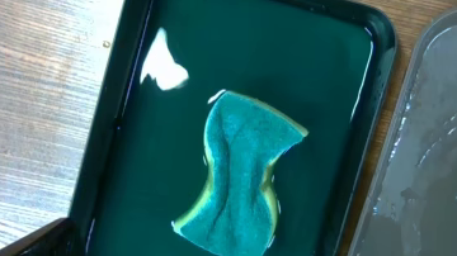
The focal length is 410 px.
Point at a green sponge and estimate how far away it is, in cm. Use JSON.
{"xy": [229, 222], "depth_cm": 29.6}
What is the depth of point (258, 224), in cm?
29.7
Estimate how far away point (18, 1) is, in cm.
31.4
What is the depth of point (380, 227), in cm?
33.2
